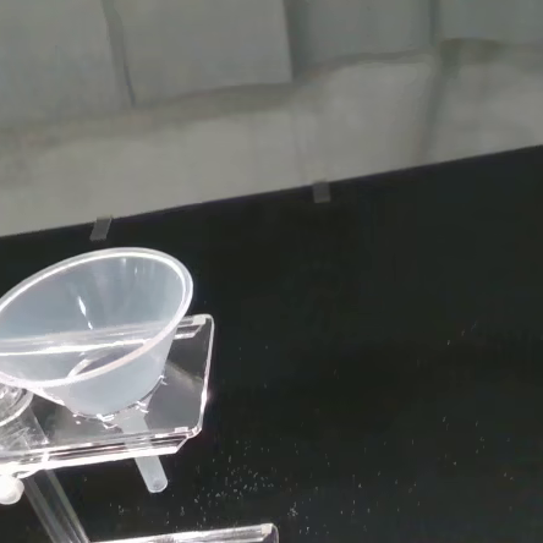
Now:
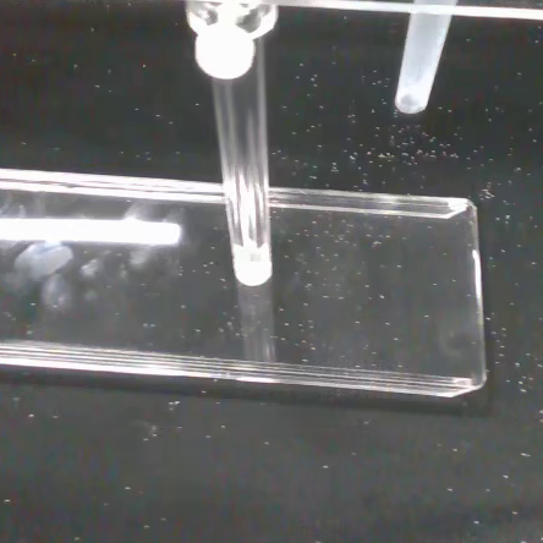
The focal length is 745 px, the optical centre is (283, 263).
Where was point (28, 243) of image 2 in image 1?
out of view
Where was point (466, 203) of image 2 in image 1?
[271, 526]
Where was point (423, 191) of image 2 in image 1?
[247, 519]
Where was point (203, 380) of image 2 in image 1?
out of view
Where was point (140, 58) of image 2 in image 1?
hidden
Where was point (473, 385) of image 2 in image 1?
out of view
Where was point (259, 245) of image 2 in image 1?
out of view
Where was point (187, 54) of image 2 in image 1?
hidden
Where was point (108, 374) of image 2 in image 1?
out of view
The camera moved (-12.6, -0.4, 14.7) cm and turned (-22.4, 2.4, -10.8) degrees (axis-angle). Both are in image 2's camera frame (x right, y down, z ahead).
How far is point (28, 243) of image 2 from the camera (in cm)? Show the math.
Same point in image 1: out of view, so can't triangulate
Estimated depth: about 34.2 cm
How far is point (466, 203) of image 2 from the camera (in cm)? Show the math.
Same point in image 1: (271, 526)
Lens distortion: small
With the camera's turn undone = (271, 526) rotated by (22.4, -2.4, 10.8) degrees = (221, 217)
Disparity in x = 221 - 466 = -245 px
Pixels from centre = 221 - 283 = -62 px
Depth = (focal length * move right - pixels from centre * move ahead) / disparity = (745 * (-12.6) - (-62) * 14.7) / (-245) = (-9387 - (-911.4)) / (-245) = -8475.6 / (-245) = 34.6 cm
